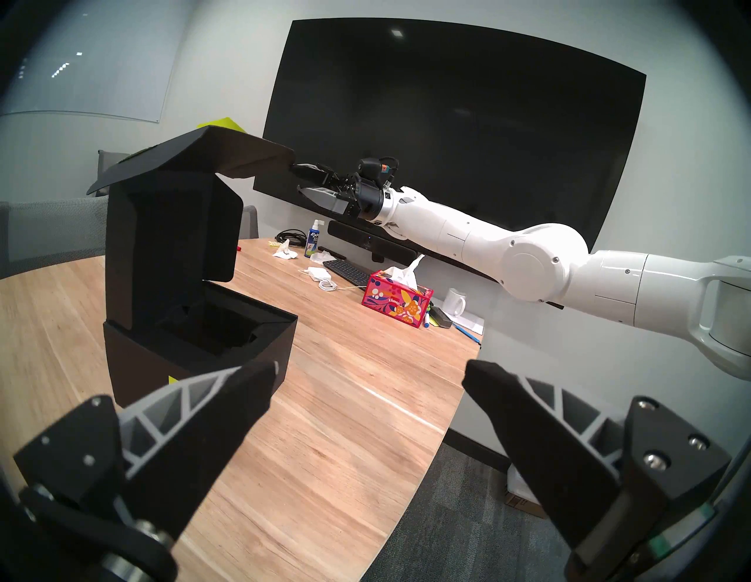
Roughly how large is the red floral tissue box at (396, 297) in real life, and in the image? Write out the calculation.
Actual size ~ 22.7 cm
Edges: (367, 287), (426, 309)
Size in the image = sqrt((426 - 367)**2 + (309 - 287)**2) = 63 px
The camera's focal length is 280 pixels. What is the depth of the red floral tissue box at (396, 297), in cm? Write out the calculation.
Depth = focal length * actual size / size in the image = 280 * 22.7 / 63 = 100.9 cm
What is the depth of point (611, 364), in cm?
109.8
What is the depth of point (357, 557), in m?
0.31
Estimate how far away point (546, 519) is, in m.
1.16
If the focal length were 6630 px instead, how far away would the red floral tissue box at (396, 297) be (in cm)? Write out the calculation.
Depth = focal length * actual size / size in the image = 6630 * 22.7 / 63 = 2388.9 cm
